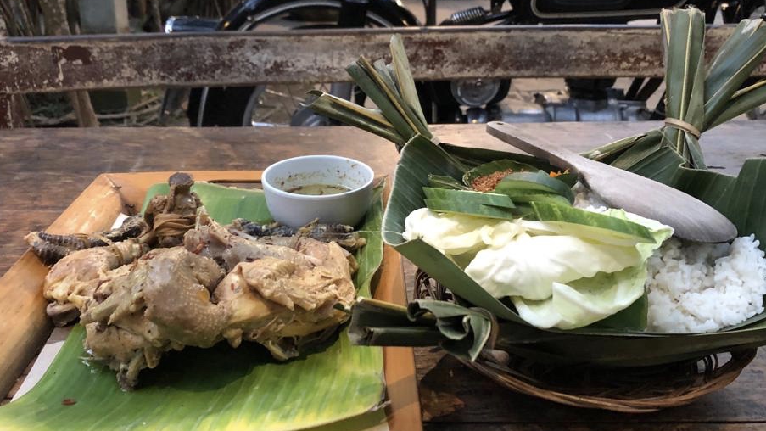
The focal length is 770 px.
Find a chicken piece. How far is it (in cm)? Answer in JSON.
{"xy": [216, 305], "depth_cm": 52.3}
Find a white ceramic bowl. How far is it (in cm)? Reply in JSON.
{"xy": [317, 204], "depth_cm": 68.3}
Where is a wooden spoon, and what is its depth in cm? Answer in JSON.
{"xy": [629, 188], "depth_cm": 53.1}
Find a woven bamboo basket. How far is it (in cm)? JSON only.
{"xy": [603, 380], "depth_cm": 50.3}
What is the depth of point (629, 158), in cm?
62.4
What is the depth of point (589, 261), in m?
0.468
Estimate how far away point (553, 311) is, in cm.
45.4
